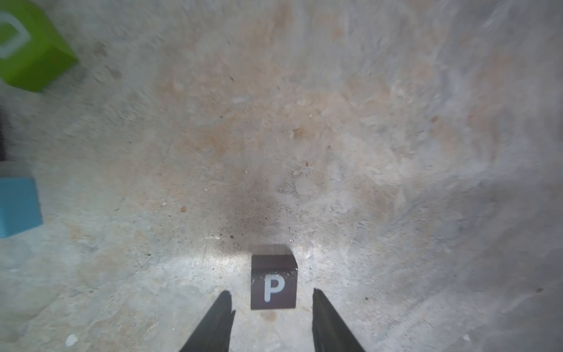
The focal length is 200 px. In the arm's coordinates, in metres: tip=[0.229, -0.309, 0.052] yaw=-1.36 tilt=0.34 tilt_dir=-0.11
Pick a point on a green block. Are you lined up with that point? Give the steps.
Green block: pixel (44, 59)
Going straight down, the gripper lands at: (268, 264)
Gap right in the image ≈ -0.111 m
Gap up in the image ≈ 0.108 m
Image right, in the arm's axes = (cos(yaw), sin(yaw)) = (cos(-1.36), sin(-1.36)) = (0.209, -0.978)
Image up, in the arm's axes = (-sin(yaw), cos(yaw)) = (0.978, 0.209)
Move = gap right × image right + gap up × image up = -0.111 × (0.209, -0.978) + 0.108 × (0.978, 0.209) = (0.082, 0.131) m
Target = tip + move = (0.229, -0.309) + (0.082, 0.131) = (0.311, -0.178) m
Length of the move = √(0.082² + 0.131²) = 0.155 m
Lined up (within 0.02 m)? 0.155 ≥ 0.02, so no
